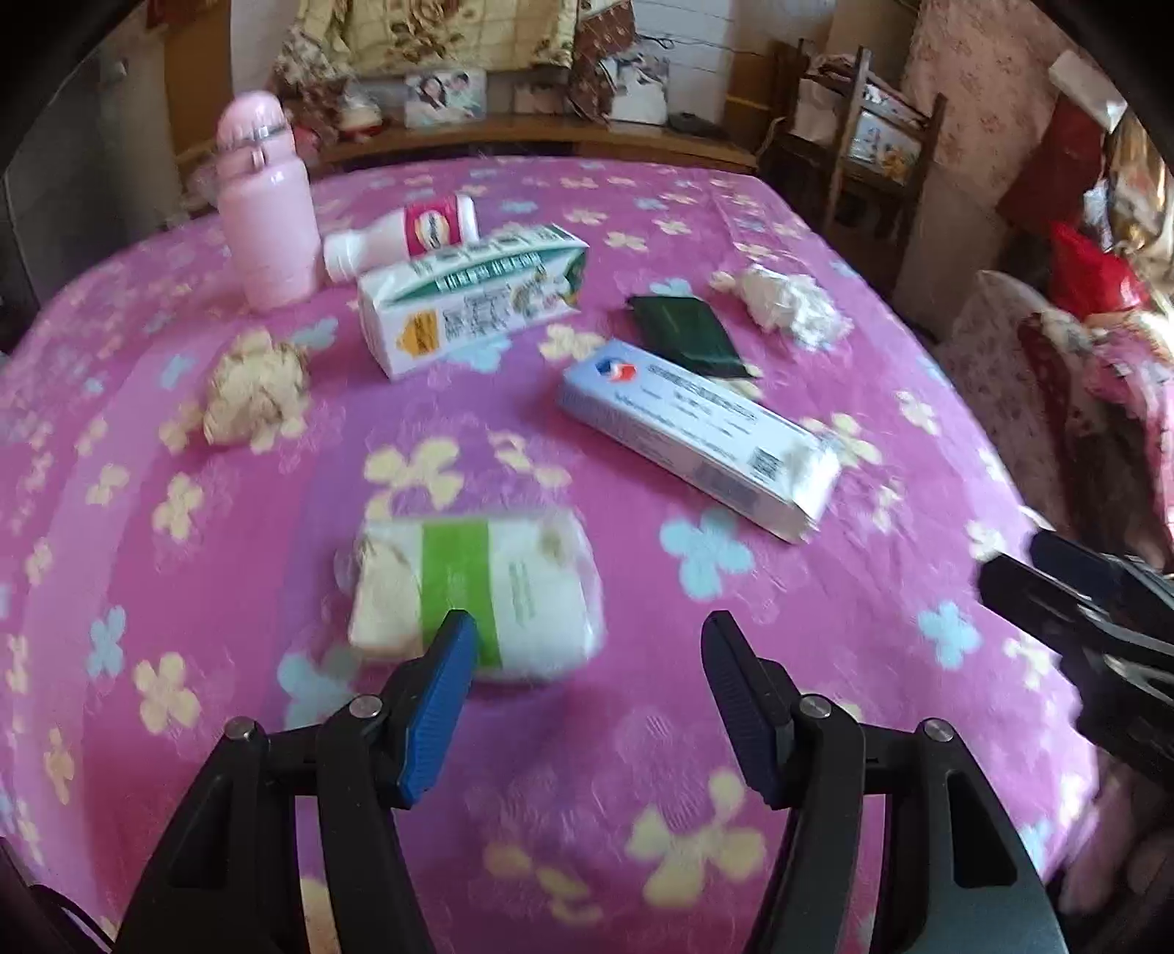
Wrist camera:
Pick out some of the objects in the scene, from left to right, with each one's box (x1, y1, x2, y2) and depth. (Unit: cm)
1. crumpled beige paper: [203, 329, 309, 445]; 15.8 cm
2. white plastic bottle: [324, 194, 478, 283]; 23.9 cm
3. white green plastic package: [349, 509, 603, 680]; 13.4 cm
4. green white box: [359, 225, 588, 379]; 18.1 cm
5. dark green packet: [627, 295, 751, 379]; 21.6 cm
6. crumpled white tissue: [718, 264, 853, 350]; 24.6 cm
7. wooden chair: [762, 43, 947, 297]; 92.5 cm

